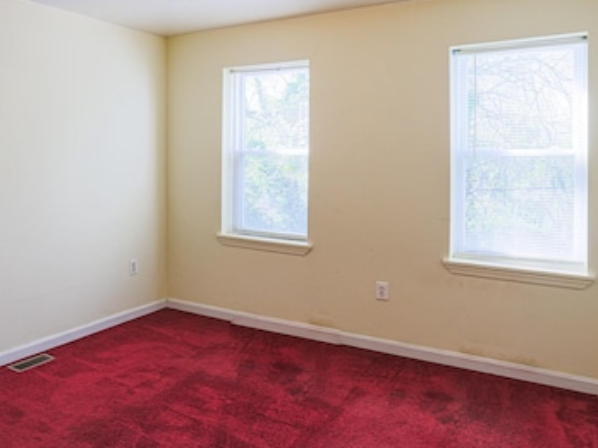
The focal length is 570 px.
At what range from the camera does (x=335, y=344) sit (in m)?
4.11

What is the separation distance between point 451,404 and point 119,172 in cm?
271

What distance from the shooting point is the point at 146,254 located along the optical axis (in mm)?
4590

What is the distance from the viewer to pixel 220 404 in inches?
121

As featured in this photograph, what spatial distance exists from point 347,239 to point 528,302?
3.74ft

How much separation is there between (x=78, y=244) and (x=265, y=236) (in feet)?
4.61

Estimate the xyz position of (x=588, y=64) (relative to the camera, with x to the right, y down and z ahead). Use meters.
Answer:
(1.55, -0.88, 3.26)

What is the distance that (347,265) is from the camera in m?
4.06

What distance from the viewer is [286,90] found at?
13.9 feet

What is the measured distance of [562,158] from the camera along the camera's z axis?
3.45 metres

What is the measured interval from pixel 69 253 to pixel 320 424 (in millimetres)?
2058

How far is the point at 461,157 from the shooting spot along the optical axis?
3702 millimetres

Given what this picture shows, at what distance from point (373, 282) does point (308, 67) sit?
5.17ft

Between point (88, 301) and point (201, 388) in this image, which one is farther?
point (88, 301)

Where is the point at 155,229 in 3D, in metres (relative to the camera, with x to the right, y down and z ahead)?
(-1.20, 0.04, 4.67)

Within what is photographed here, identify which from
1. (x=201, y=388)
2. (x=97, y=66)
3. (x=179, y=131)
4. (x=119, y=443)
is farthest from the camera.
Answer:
(x=179, y=131)

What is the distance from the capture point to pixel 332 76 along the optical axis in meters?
3.95

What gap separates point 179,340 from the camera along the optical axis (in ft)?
13.2

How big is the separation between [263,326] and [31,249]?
178 centimetres

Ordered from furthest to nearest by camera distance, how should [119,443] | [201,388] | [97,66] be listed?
[97,66] > [201,388] > [119,443]

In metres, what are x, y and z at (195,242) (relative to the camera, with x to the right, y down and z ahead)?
(-0.86, 0.15, 4.66)

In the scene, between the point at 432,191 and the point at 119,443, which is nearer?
the point at 119,443

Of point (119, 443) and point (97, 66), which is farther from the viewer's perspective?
point (97, 66)
